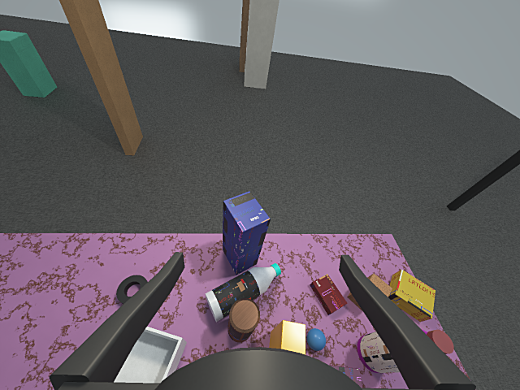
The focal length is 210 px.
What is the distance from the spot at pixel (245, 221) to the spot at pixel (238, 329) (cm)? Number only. 17.7
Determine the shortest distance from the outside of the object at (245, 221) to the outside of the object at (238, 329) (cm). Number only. 8.8
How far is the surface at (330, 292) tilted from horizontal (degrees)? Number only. 0
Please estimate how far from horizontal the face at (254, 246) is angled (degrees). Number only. 90
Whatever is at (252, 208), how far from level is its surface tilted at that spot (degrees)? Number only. 0
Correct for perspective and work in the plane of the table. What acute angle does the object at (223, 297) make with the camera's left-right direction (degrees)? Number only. 32
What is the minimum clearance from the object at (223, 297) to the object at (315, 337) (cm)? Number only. 12.1
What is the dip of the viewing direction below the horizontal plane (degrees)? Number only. 49
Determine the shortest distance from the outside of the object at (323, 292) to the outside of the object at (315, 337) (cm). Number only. 4.8
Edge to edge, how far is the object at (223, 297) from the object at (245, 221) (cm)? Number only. 1.2
